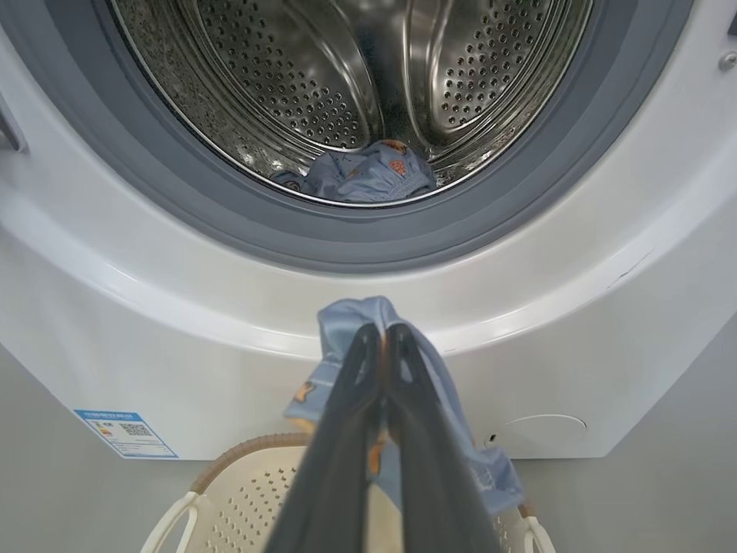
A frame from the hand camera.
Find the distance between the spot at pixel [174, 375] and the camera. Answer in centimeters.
Approx. 33.6 centimeters.
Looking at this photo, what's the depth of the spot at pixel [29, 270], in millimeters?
Approx. 257 millimeters.
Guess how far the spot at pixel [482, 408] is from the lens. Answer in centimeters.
Approx. 37.2 centimeters.
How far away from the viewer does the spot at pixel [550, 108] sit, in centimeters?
Approx. 23.1 centimeters.
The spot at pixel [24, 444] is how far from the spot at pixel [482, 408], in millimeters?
Approx. 583 millimeters.
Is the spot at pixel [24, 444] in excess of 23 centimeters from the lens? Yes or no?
Yes.
